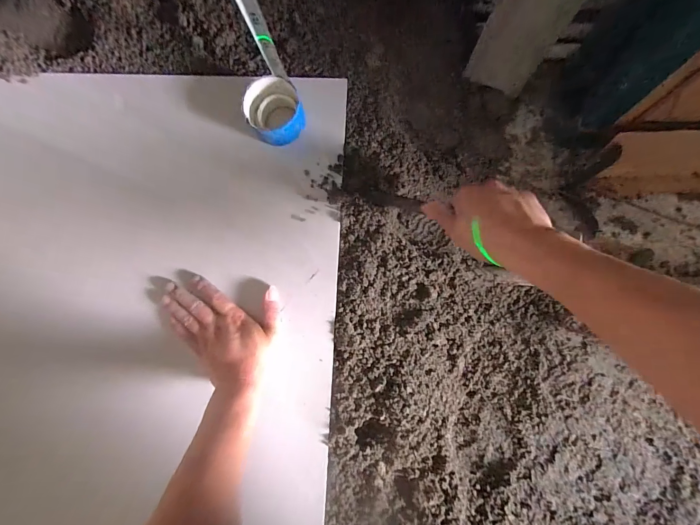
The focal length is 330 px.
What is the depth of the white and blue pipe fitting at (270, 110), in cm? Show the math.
Edges: (274, 76), (274, 145)
Actual size ≈ 9.4 cm
Apparent size = 145 - 76 = 69 px
Depth = focal length × actual size / apparent size = 330 × 9.4 / 69 = 45.0 cm
